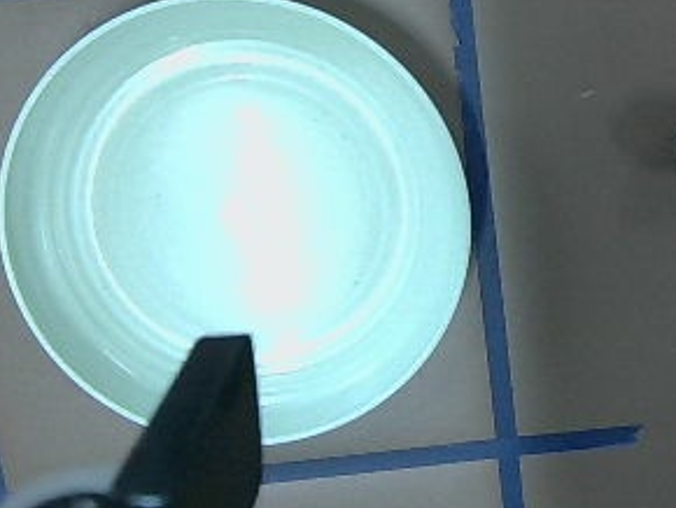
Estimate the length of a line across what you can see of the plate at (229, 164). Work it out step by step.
Actual size: about 19.7 cm
Opposite edges: (1, 179), (470, 249)
Size in the image = sqrt((470 - 1)^2 + (249 - 179)^2) = 474 px
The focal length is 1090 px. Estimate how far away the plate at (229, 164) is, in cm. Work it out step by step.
Depth = focal length * actual size / size in the image = 1090 * 19.7 / 474 = 45.3 cm
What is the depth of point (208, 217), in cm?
47.3
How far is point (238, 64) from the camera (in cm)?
45.7
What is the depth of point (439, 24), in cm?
46.5
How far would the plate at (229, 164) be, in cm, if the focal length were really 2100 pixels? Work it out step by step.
Depth = focal length * actual size / size in the image = 2100 * 19.7 / 474 = 87.3 cm
